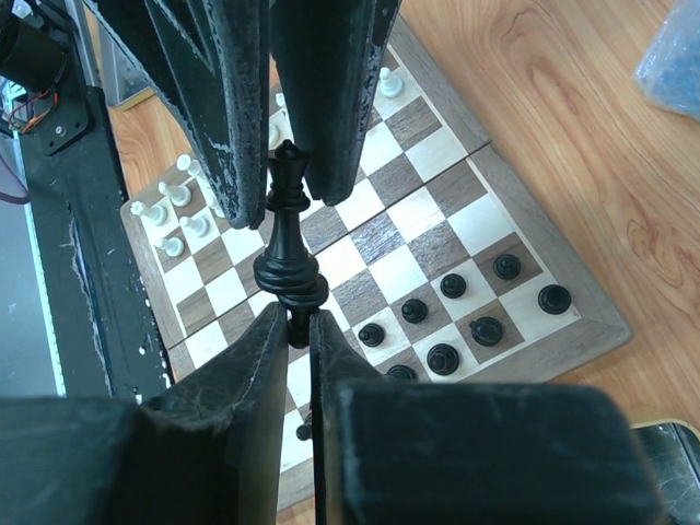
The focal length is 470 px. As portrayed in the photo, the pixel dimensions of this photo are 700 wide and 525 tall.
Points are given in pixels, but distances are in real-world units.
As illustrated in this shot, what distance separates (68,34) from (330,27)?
0.547 meters

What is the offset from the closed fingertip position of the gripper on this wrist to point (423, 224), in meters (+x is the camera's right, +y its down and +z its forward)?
(0.065, -0.042, 0.168)

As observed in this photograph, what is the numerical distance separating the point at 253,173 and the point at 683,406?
0.954ft

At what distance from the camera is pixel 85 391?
0.419 meters

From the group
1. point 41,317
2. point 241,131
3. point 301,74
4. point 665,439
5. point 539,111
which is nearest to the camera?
point 241,131

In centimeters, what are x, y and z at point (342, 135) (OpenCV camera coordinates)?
(-0.2, -3.1, 11.5)

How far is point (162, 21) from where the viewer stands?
102mm

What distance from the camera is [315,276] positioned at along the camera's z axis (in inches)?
5.18

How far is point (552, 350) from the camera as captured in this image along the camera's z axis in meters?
0.280

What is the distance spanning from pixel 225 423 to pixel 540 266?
0.264m

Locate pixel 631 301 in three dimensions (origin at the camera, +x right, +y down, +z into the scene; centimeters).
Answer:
(16.9, 2.3, 29.3)

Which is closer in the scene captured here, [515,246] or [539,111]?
[515,246]

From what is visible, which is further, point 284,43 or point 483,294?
point 483,294

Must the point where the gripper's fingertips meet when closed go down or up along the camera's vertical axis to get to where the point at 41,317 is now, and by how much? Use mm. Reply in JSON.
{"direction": "down", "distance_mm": 39}

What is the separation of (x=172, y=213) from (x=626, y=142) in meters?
0.339

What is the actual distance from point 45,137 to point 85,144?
6.2cm

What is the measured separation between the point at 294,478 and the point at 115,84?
0.418 meters

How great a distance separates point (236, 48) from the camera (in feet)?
0.274

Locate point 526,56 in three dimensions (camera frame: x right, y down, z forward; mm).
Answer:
(124, -146, 338)

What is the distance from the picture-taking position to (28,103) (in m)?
0.505

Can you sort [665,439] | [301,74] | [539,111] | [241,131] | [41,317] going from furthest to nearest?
[41,317], [539,111], [665,439], [301,74], [241,131]

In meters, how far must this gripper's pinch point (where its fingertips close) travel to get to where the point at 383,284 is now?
0.175

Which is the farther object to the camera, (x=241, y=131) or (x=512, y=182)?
(x=512, y=182)

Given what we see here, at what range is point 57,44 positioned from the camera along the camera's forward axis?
496 mm

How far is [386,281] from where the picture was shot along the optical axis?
1.046 feet

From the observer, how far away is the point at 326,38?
107 millimetres

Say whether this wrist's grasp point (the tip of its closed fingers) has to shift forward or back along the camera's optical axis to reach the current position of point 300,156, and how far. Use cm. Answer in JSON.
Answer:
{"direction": "back", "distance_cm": 2.7}
